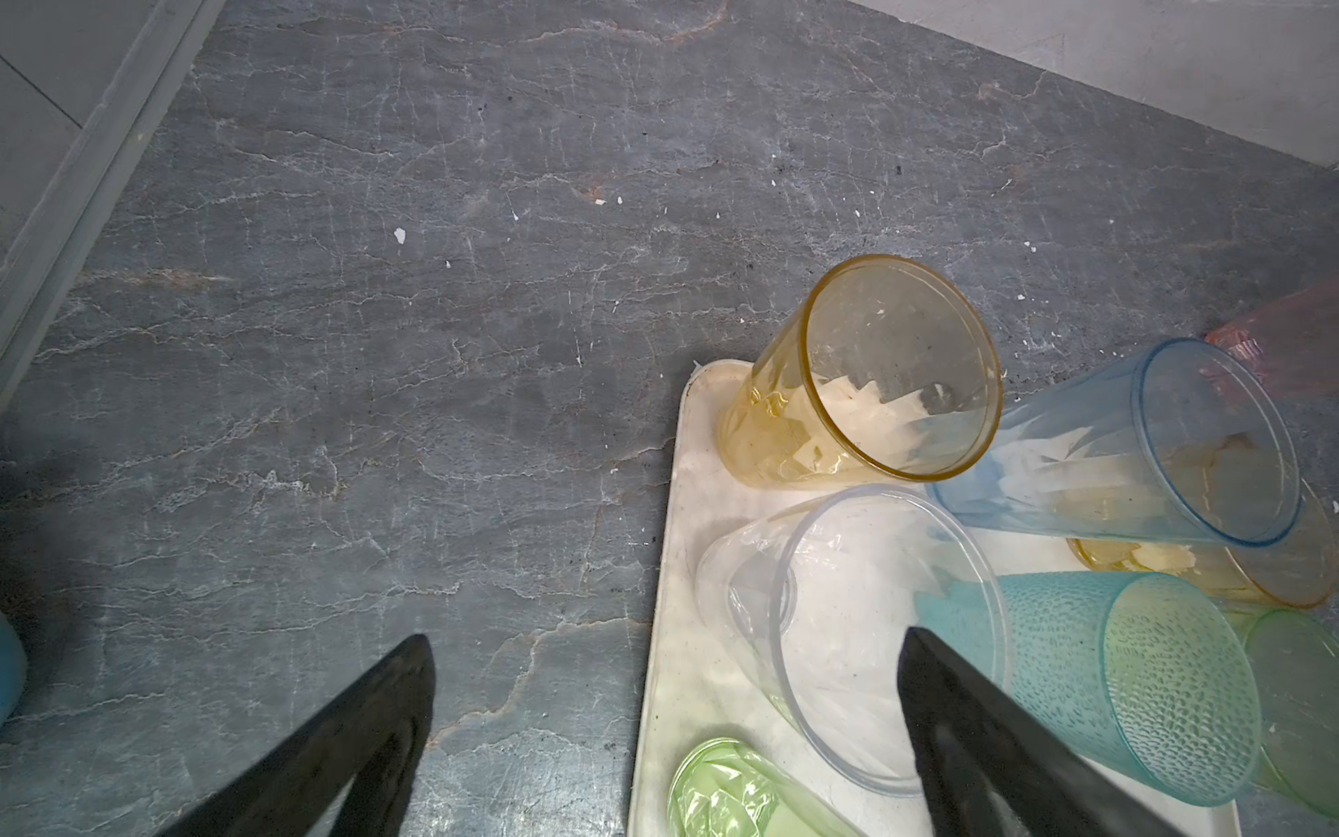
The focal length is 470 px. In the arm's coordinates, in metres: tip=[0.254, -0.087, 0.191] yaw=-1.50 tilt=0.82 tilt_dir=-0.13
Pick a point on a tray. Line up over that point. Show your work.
Tray: at (699, 702)
Where the gripper would land: (600, 608)
Offset right in the image ≈ 0.056 m
Offset up in the image ≈ -0.045 m
Image right, in the arm's axes = (cos(yaw), sin(yaw)) = (cos(-1.50), sin(-1.50)) = (0.071, -0.997)
Image up, in the arm's axes = (-sin(yaw), cos(yaw)) = (0.997, 0.071)
Move = offset right * image right + offset up * image up = 0.056 * (0.071, -0.997) + (-0.045) * (0.997, 0.071) = (-0.041, -0.059) m
Goal = tip + move = (0.254, -0.087) + (-0.041, -0.059) = (0.213, -0.146) m
Length of the move = sqrt((-0.041)^2 + (-0.059)^2) = 0.072 m
Lined up before moving (within 0.02 m)? 0.072 >= 0.02, so no
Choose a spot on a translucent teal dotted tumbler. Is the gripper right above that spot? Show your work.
Translucent teal dotted tumbler: at (1132, 669)
Where the gripper would land: (600, 608)
Offset right in the image ≈ 0.202 m
Offset up in the image ≈ -0.017 m
Image right, in the arm's axes = (cos(yaw), sin(yaw)) = (cos(-1.50), sin(-1.50)) = (0.071, -0.997)
Image up, in the arm's axes = (-sin(yaw), cos(yaw)) = (0.997, 0.071)
Move = offset right * image right + offset up * image up = 0.202 * (0.071, -0.997) + (-0.017) * (0.997, 0.071) = (-0.003, -0.203) m
Goal = tip + move = (0.254, -0.087) + (-0.003, -0.203) = (0.251, -0.290) m
Length of the move = sqrt((-0.003)^2 + (-0.203)^2) = 0.203 m
Lined up (within 0.02 m)? 0.203 >= 0.02, so no
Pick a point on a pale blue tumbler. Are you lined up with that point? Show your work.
Pale blue tumbler: at (1151, 448)
Where the gripper would land: (600, 608)
Offset right in the image ≈ 0.203 m
Offset up in the image ≈ 0.060 m
Image right, in the arm's axes = (cos(yaw), sin(yaw)) = (cos(-1.50), sin(-1.50)) = (0.071, -0.997)
Image up, in the arm's axes = (-sin(yaw), cos(yaw)) = (0.997, 0.071)
Move = offset right * image right + offset up * image up = 0.203 * (0.071, -0.997) + 0.060 * (0.997, 0.071) = (0.074, -0.198) m
Goal = tip + move = (0.254, -0.087) + (0.074, -0.198) = (0.328, -0.285) m
Length of the move = sqrt(0.074^2 + (-0.198)^2) = 0.211 m
Lined up (within 0.02 m)? 0.211 >= 0.02, so no
